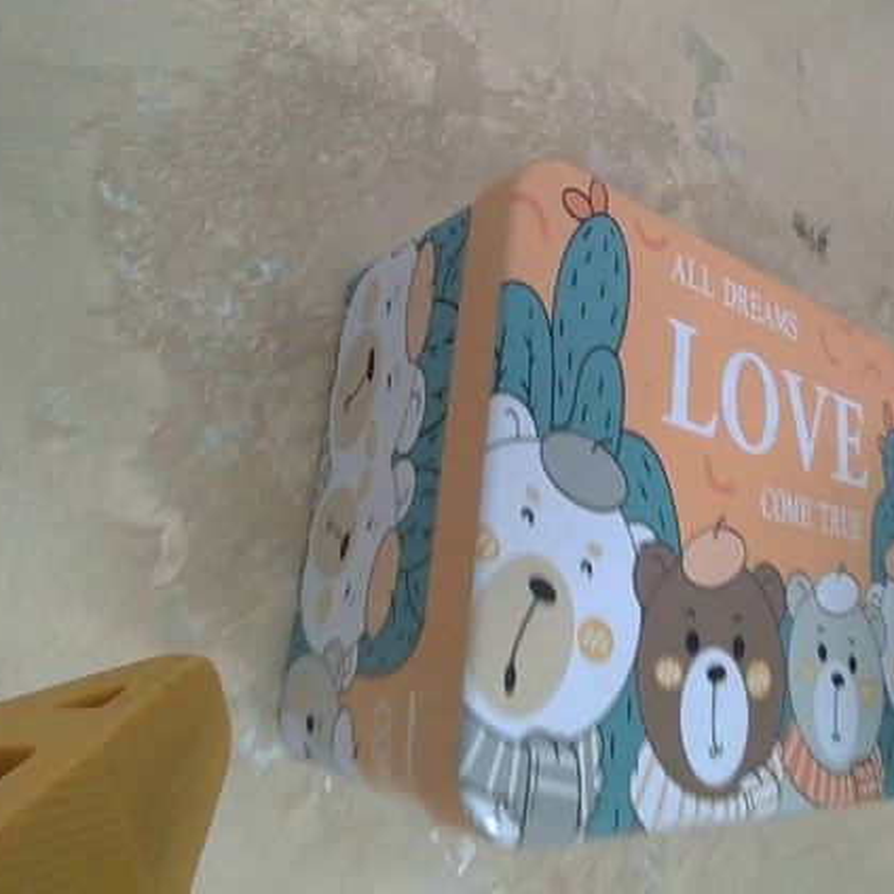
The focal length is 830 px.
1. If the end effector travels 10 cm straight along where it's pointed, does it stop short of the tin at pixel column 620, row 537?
no
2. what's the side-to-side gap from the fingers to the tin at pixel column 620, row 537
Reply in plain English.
Probably 0.9 cm to the right.
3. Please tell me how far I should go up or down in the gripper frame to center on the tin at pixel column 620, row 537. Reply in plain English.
Shift 2.6 cm down.
